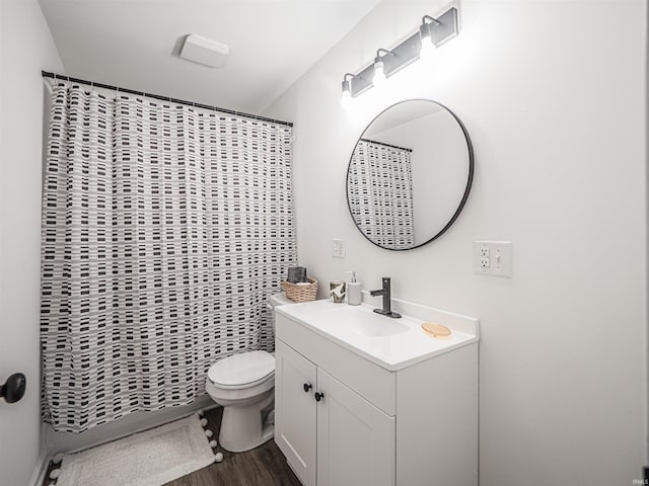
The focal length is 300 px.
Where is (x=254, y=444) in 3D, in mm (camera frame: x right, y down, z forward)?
(-414, 1189, 1736)

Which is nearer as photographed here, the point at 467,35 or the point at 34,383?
the point at 467,35

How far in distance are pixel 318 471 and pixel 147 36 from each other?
98.0 inches

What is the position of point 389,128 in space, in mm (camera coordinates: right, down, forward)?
(326, -574, 1475)

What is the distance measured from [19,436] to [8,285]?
700 mm

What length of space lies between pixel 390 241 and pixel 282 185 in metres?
1.15

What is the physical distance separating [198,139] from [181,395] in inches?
66.1

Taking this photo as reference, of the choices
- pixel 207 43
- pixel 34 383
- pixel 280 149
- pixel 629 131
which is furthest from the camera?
pixel 280 149

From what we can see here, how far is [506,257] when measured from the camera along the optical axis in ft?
3.46

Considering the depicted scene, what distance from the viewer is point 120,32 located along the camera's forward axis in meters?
1.74

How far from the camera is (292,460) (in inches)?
56.0

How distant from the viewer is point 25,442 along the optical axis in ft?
4.50

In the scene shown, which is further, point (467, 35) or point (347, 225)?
point (347, 225)

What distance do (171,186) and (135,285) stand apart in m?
0.64

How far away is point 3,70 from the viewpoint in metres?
1.12

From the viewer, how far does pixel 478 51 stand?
1.14 metres

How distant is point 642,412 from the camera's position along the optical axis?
31.5 inches

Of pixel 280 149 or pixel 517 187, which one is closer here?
pixel 517 187

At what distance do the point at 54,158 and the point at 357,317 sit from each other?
182cm

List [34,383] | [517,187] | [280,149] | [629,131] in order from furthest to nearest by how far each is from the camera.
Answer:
[280,149] > [34,383] > [517,187] > [629,131]

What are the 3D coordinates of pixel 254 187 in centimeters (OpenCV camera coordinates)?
(-52, -41, 217)

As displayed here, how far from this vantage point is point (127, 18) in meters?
1.62

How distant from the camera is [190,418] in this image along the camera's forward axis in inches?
79.2
